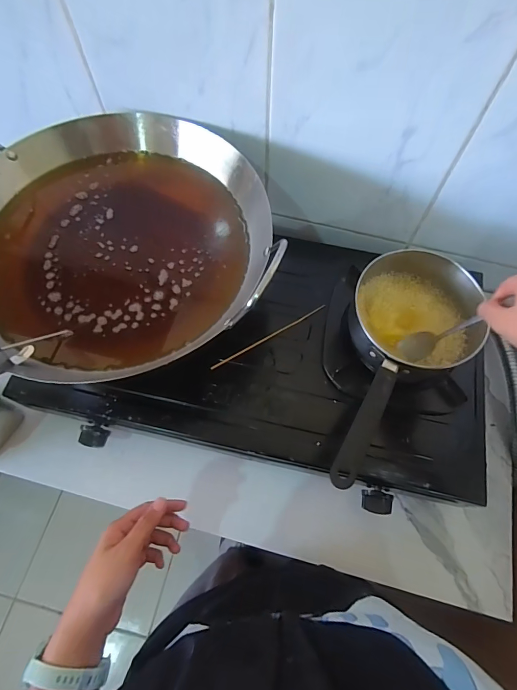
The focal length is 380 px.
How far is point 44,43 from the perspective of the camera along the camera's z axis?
48.9 centimetres

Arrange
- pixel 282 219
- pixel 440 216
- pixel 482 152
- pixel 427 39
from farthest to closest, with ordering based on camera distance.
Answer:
pixel 282 219 > pixel 440 216 > pixel 482 152 > pixel 427 39

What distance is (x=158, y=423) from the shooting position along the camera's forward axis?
510mm

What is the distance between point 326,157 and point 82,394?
0.473 m

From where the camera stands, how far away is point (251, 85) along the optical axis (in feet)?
1.528

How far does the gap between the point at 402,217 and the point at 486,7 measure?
0.888 feet

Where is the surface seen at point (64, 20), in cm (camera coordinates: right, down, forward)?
(-23.5, -39.3, 45.4)

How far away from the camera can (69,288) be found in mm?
470

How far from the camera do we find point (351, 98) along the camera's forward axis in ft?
1.463

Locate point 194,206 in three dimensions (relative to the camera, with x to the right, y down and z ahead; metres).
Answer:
(-0.093, -0.201, 0.545)

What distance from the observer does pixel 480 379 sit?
527 mm

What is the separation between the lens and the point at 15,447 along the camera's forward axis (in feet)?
1.908

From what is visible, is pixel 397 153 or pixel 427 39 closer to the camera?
pixel 427 39

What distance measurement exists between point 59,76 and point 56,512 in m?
1.183

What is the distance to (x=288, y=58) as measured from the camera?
0.424 metres

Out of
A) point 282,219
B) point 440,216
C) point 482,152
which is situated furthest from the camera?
point 282,219

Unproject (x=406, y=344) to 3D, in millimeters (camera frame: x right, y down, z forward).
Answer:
(200, -1, 501)

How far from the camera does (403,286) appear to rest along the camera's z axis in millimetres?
528

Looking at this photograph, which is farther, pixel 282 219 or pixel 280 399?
pixel 282 219

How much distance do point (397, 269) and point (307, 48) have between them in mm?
292

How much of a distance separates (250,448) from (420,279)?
337mm

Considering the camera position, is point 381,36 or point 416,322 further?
point 416,322

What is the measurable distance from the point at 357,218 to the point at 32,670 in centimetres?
65.4
